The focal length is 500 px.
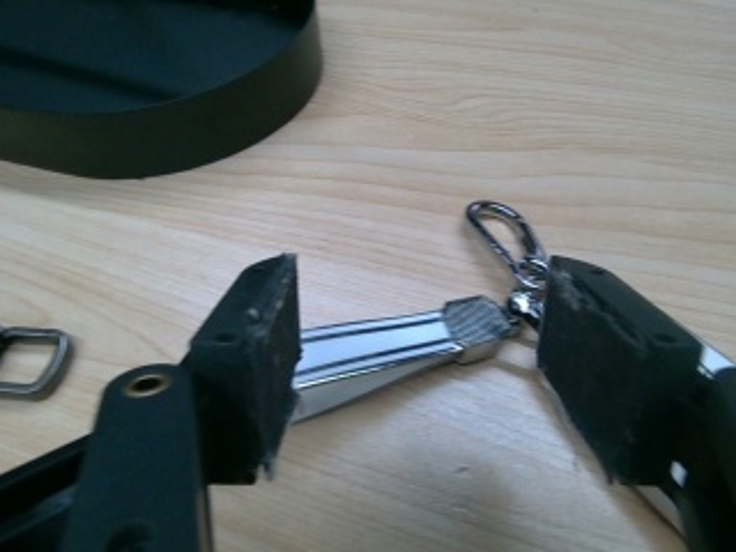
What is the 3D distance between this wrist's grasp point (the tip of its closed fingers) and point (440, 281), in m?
0.051

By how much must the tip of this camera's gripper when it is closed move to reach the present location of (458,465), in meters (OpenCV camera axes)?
(0.011, 0.041, 0.013)

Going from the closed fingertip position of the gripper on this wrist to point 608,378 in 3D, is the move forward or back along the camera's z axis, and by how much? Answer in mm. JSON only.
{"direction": "back", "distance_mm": 36}

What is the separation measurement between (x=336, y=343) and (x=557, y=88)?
0.169 meters

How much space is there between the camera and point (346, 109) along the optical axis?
0.730 feet

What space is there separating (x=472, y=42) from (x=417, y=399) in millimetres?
197

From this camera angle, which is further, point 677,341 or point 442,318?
point 442,318

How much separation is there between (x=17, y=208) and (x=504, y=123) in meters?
0.197

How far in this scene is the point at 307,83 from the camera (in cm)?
21.9

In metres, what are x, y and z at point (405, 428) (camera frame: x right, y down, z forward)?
(0.010, 0.040, 0.131)

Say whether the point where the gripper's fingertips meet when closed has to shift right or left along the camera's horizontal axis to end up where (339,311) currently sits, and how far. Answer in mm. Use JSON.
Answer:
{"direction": "left", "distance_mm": 21}

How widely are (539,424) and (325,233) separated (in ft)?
0.307

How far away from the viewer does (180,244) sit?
0.583 feet

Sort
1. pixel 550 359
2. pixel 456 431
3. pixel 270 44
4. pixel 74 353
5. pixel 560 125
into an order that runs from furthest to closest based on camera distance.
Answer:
pixel 270 44 > pixel 560 125 > pixel 74 353 > pixel 456 431 > pixel 550 359

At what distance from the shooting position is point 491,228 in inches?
6.86

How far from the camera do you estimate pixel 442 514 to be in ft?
0.387

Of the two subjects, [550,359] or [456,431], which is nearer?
[550,359]

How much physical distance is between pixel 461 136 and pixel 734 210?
0.104 m

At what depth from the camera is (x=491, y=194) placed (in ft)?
0.607

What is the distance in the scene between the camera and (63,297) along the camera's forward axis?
0.166 metres

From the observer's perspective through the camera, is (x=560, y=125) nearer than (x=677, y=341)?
No

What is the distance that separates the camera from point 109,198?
0.639 ft

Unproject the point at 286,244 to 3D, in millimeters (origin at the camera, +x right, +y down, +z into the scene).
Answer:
(-28, -11, 175)

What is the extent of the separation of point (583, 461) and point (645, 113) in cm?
16.0

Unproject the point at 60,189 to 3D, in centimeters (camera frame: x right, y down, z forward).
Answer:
(-12.1, -3.4, 19.9)

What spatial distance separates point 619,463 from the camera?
74mm

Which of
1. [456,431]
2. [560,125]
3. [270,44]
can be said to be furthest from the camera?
[270,44]
